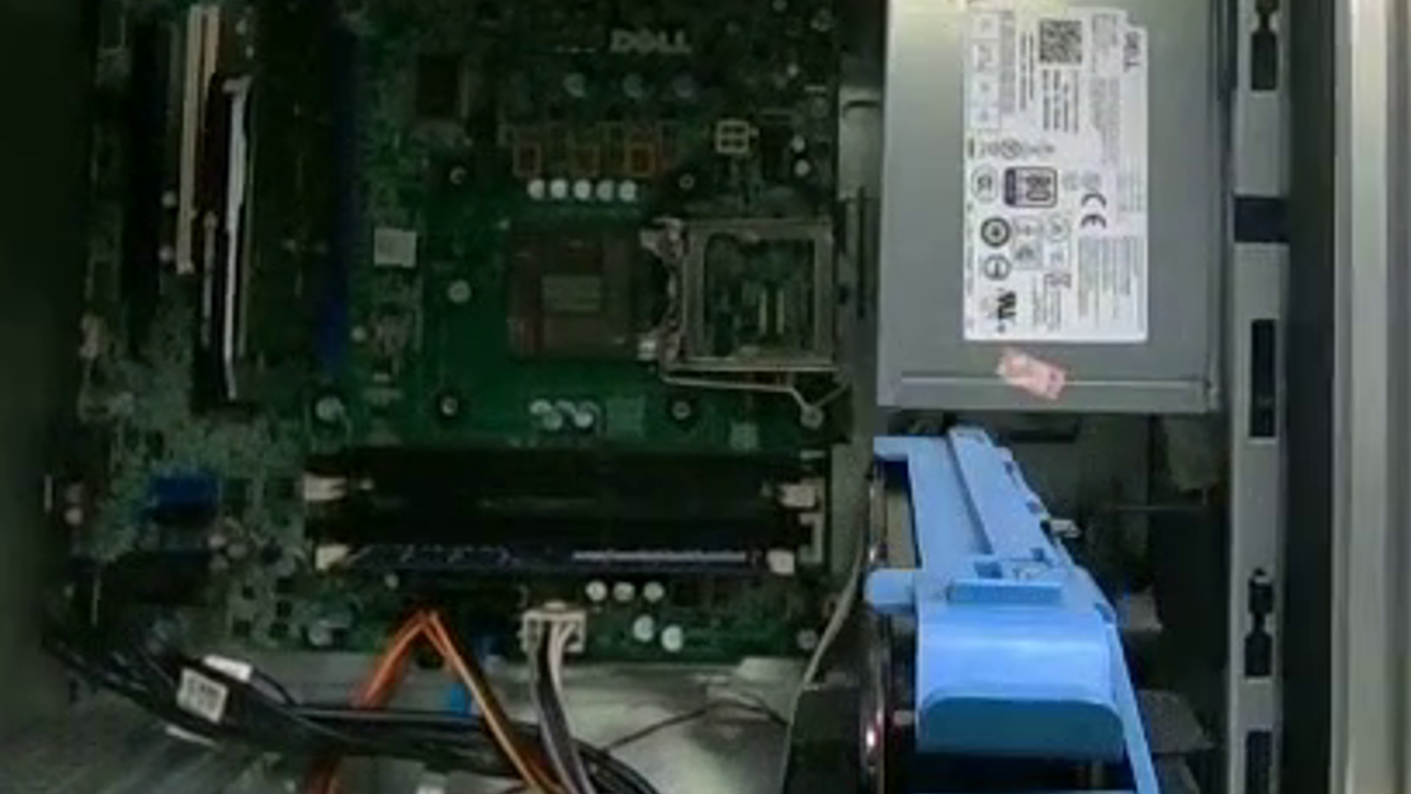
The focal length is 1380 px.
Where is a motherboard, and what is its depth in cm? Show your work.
Position in the image: (466, 296)
Opposite edges: (89, 263), (839, 312)
Size in pixels = sqrt((839 - 89)^2 + (312 - 263)^2) = 752 px
Physical size ≈ 24.4 cm
Distance from the camera = focal length * physical size / size in pixels = 1380 * 24.4 / 752 = 44.8 cm
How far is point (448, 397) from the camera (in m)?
0.445
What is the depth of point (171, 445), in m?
0.440
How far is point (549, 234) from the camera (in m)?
0.450
